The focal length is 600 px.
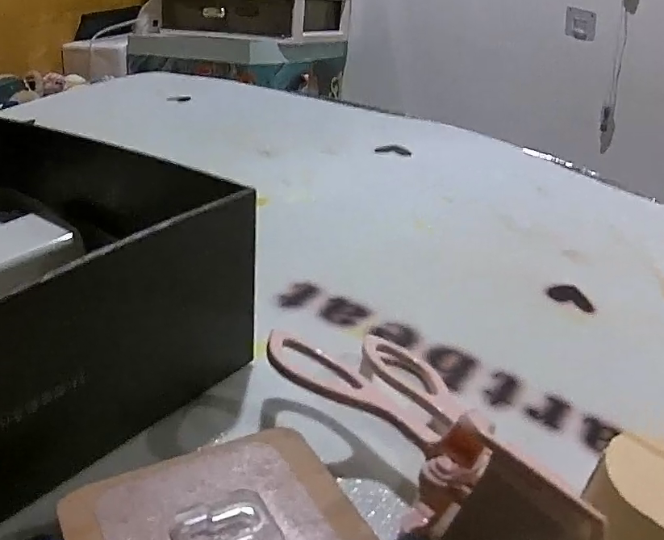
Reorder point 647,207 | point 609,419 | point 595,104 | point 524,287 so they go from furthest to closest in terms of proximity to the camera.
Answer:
1. point 595,104
2. point 647,207
3. point 524,287
4. point 609,419

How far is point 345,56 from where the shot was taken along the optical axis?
127.8 cm

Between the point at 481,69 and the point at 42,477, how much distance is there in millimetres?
1146

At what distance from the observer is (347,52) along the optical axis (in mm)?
1271

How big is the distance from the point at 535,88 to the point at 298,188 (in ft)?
2.805

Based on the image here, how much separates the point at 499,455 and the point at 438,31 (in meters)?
1.153

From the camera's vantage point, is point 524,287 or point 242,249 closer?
point 242,249

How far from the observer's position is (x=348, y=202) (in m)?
0.386

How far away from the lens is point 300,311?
26.7 centimetres

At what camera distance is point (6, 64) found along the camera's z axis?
1152 mm

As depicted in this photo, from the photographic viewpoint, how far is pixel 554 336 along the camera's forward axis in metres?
0.273

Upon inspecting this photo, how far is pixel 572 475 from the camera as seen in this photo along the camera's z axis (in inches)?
7.62

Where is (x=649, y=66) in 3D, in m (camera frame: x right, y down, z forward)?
(0.578, -0.391, 0.939)

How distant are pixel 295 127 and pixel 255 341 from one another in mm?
333

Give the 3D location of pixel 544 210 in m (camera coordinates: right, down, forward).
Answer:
(0.155, -0.048, 0.418)

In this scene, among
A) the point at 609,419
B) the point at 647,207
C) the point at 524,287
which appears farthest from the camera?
the point at 647,207

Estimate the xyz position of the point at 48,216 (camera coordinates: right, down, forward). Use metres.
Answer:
(-0.135, -0.030, 0.269)

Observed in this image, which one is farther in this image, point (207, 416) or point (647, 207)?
point (647, 207)

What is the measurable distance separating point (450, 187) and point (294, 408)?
267 millimetres

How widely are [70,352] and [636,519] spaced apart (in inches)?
6.75

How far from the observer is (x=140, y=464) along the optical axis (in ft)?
0.588

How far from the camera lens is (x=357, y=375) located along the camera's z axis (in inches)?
8.40

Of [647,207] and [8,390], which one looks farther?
[647,207]
